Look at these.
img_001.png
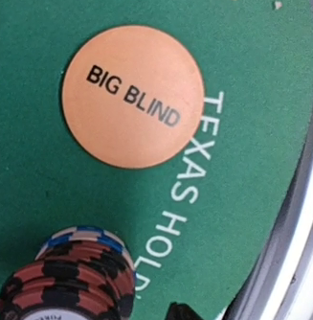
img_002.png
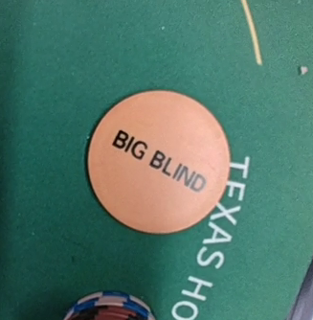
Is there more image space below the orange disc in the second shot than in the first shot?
No.
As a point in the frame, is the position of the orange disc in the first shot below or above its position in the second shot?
Above.
